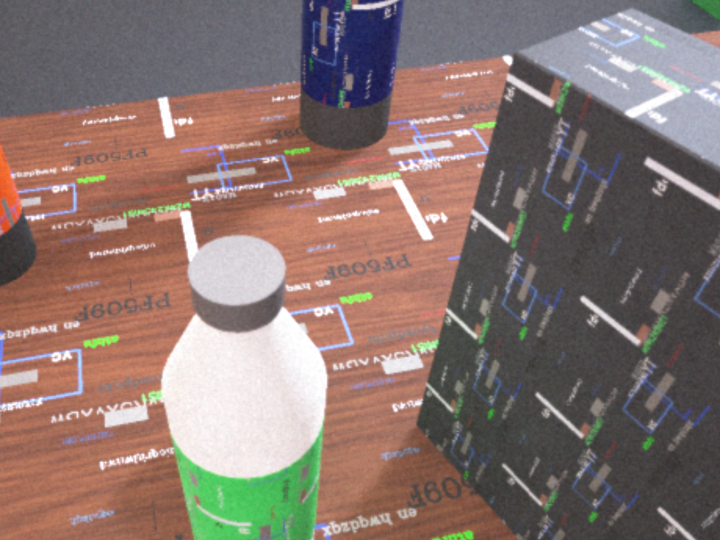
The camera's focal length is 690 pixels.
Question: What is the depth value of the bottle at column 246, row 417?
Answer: 22.6 cm.

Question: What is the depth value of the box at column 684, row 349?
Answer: 22.9 cm.

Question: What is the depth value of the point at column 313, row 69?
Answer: 53.6 cm.

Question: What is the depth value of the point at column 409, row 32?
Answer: 213.2 cm.

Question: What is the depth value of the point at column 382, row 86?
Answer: 54.9 cm.

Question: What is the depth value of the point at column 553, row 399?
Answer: 29.1 cm.

